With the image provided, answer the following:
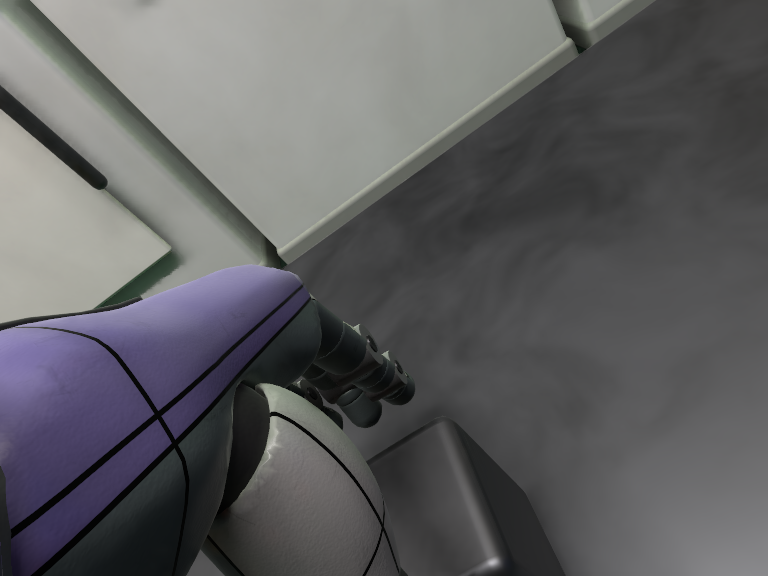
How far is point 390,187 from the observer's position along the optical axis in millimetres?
1602

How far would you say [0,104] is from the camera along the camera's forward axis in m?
1.204

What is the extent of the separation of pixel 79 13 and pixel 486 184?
50.27 inches

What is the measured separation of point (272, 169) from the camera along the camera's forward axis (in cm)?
150.5

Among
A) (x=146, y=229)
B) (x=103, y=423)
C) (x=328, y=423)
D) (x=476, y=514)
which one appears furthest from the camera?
(x=146, y=229)

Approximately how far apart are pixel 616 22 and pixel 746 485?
1612 mm

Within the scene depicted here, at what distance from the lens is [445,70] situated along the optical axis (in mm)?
1453

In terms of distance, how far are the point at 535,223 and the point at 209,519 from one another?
0.236 meters

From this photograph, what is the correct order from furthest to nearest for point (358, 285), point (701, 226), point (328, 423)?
1. point (358, 285)
2. point (701, 226)
3. point (328, 423)

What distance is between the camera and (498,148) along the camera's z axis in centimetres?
34.2

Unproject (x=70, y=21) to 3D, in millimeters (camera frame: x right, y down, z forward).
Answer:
(-701, -596, 1213)

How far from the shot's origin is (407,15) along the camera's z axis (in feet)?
4.448

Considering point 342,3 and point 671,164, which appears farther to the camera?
point 342,3

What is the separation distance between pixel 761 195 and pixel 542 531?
0.514ft

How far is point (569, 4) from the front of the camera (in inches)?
59.00

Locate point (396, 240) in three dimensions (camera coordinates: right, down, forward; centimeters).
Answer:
(0.8, -3.0, 34.0)

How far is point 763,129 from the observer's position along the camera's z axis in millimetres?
235

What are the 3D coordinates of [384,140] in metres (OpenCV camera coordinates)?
(0.001, -0.415, 1.527)

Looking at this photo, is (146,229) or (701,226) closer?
(701,226)

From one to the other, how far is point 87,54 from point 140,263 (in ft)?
1.824

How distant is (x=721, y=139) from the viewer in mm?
244

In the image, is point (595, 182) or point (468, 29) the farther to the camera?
point (468, 29)

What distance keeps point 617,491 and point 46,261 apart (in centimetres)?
165.9
